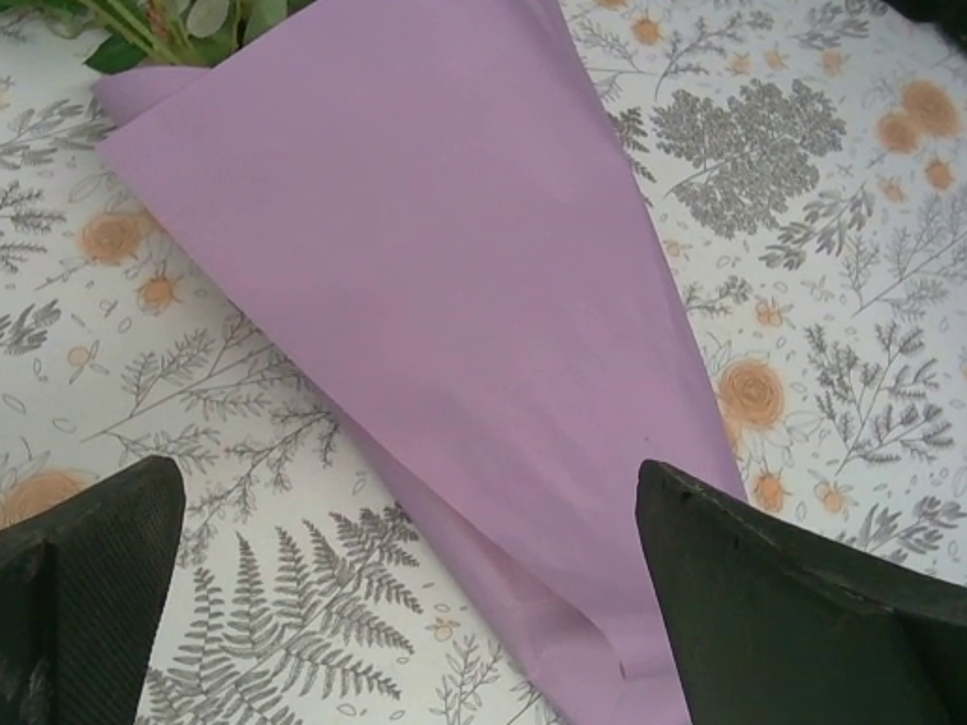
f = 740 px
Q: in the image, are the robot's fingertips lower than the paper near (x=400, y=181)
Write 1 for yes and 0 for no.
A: 1
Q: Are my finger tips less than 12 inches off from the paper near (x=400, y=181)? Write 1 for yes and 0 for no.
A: 1
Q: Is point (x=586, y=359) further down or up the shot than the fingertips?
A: up
